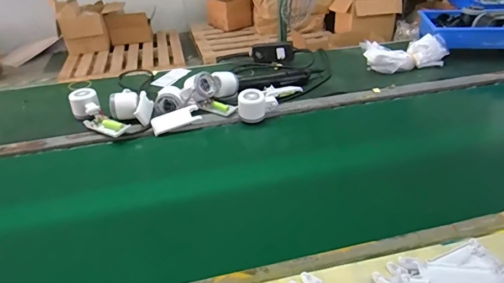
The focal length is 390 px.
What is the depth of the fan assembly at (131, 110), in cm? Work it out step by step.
Edge pixels: (109, 106), (153, 106)
Physical span ≈ 9.8 cm
Span in the image = 153 − 109 = 44 px
Depth = focal length × physical span / span in the image = 390 × 9.8 / 44 = 86.9 cm
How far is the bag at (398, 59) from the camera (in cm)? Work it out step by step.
Edge pixels: (365, 58), (448, 50)
Physical span ≈ 22.3 cm
Span in the image = √((448 − 365)² + (58 − 50)²) = 83 px
Depth = focal length × physical span / span in the image = 390 × 22.3 / 83 = 104.8 cm
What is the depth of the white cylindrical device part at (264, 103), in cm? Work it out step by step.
Edge pixels: (237, 99), (303, 90)
Physical span ≈ 15.2 cm
Span in the image = √((303 − 237)² + (99 − 90)²) = 67 px
Depth = focal length × physical span / span in the image = 390 × 15.2 / 67 = 88.5 cm
